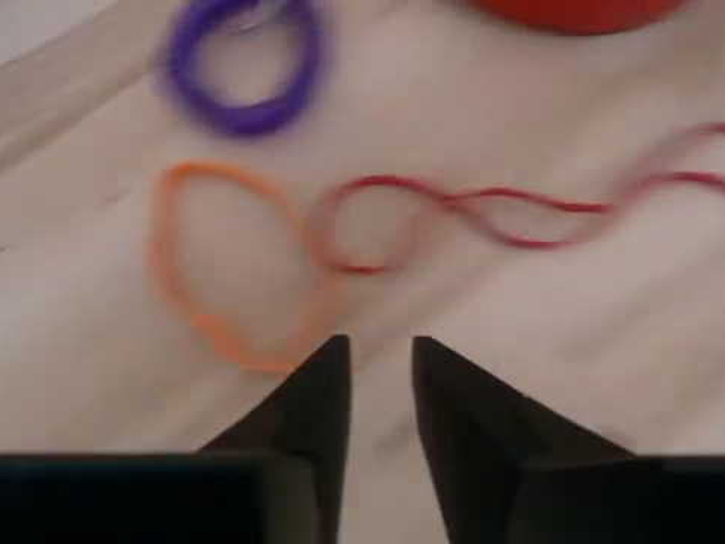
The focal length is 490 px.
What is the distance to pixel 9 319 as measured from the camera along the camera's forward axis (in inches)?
5.49

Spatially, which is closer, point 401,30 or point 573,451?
point 573,451

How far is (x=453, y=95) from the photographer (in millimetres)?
158

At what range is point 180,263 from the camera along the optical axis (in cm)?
14.5

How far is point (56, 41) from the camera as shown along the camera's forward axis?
14.9 cm

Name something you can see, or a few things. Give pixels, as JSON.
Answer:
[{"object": "orange rubber band", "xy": [228, 272]}]

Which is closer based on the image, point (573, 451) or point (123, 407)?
point (573, 451)

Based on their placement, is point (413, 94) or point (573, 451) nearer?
point (573, 451)

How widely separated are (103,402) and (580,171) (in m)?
0.162

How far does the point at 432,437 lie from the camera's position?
0.089 metres

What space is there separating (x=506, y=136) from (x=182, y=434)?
0.443 ft

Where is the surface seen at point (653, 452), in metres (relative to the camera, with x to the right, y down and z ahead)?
(0.087, 0.054, 0.150)

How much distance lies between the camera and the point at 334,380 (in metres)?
0.083

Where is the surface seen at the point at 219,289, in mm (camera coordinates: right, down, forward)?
(-43, 5, 145)

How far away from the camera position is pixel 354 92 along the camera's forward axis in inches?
6.11

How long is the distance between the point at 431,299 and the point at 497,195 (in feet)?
0.128

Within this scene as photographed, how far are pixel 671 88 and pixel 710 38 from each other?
0.023 meters

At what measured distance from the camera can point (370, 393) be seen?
0.478ft
